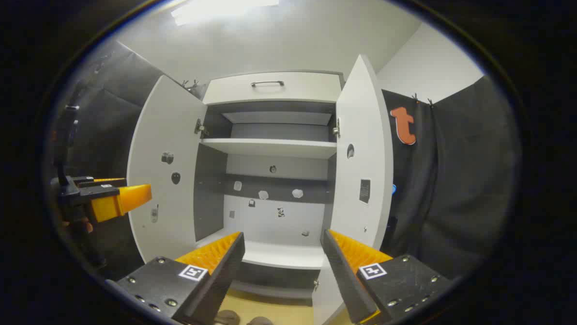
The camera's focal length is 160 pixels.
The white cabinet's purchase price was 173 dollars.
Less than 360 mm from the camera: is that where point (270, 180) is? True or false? false
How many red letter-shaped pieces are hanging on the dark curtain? There is one red letter-shaped piece.
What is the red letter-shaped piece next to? It is on the dark curtain to the right of the open cabinet door.
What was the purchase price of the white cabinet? The white cabinet's purchase price was 173 dollars.
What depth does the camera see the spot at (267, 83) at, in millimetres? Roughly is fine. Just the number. 488
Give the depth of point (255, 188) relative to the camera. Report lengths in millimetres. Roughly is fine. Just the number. 743
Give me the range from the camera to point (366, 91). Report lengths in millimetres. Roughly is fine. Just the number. 246
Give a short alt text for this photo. Gripper facing an open, empty white cabinet
